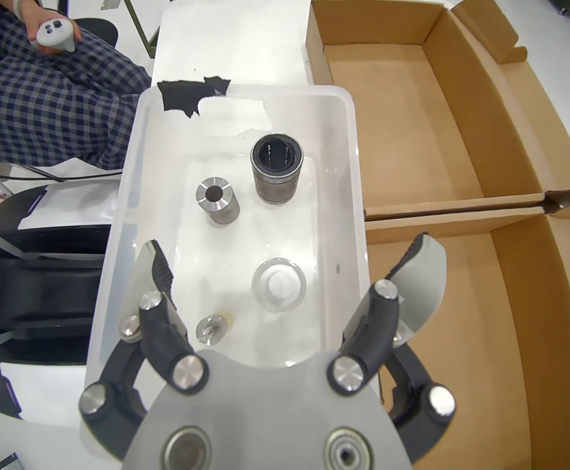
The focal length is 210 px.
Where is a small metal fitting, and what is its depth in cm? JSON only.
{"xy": [212, 330], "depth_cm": 18.8}
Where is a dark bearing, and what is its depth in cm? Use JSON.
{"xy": [277, 171], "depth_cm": 20.0}
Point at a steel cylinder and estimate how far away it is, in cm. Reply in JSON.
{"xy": [216, 200], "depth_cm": 21.4}
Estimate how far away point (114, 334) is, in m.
0.147
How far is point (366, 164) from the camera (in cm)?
27.7
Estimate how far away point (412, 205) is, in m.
0.197
